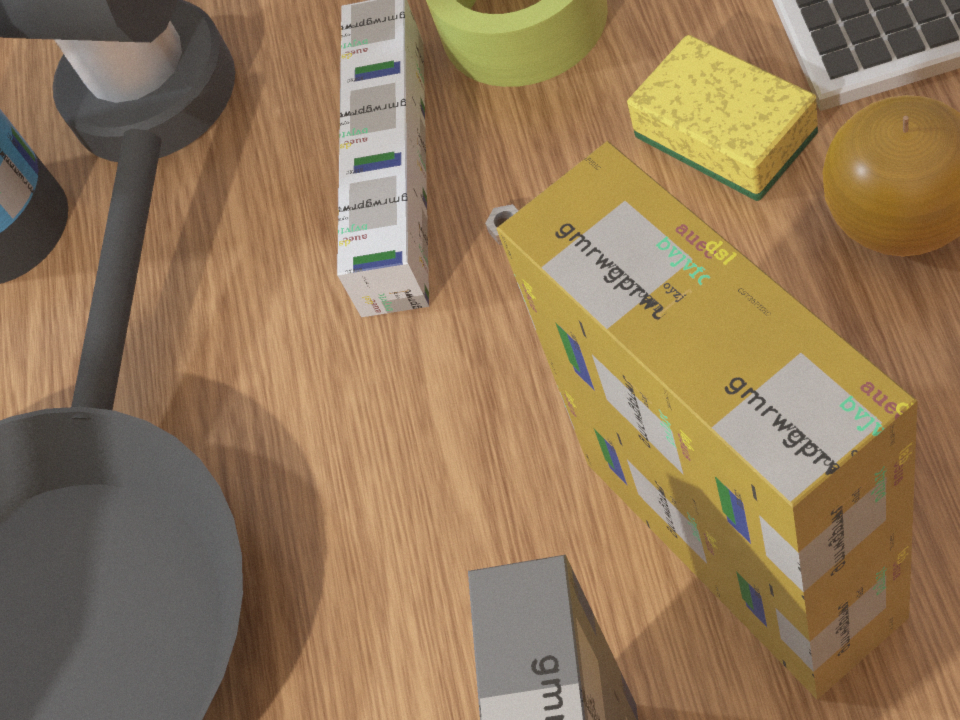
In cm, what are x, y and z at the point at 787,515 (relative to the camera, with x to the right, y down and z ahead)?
(10.6, 5.3, 51.6)

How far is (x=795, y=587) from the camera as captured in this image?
576 mm

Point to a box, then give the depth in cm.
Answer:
[382,159], 84.4 cm

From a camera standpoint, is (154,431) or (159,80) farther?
(159,80)

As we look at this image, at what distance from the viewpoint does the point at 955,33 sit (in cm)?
83.2

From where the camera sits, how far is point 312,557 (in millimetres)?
782

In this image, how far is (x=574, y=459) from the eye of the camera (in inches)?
30.52

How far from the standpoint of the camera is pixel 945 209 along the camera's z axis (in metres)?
0.735

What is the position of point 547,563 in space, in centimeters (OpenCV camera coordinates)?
(2.5, 7.4, 54.7)

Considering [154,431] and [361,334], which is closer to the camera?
[154,431]

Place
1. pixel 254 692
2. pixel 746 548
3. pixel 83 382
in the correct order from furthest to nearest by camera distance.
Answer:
pixel 83 382 → pixel 254 692 → pixel 746 548

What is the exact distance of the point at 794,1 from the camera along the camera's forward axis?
87.3cm

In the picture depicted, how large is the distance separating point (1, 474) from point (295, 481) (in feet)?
0.544

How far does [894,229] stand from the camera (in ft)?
2.441

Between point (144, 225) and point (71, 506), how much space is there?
0.162 meters

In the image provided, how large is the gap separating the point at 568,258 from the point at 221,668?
0.917 feet

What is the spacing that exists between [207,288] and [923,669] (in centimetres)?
45.4

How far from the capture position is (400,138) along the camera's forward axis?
0.848 metres
